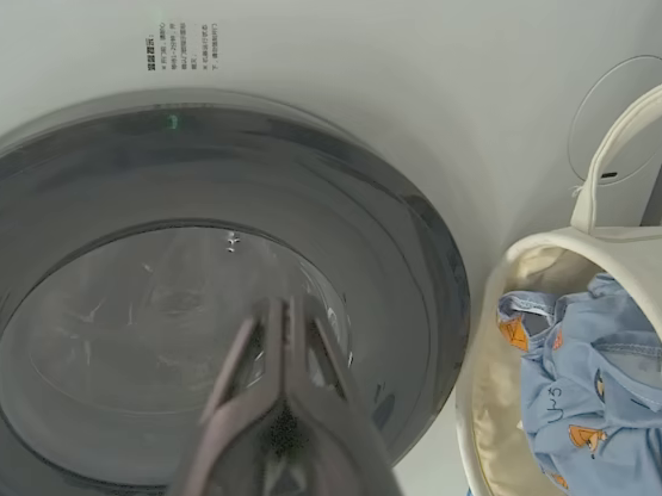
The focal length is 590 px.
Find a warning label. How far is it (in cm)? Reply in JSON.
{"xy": [186, 42], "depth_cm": 35.3}
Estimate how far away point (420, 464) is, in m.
0.602
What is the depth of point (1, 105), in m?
0.349
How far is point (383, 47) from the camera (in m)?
0.380
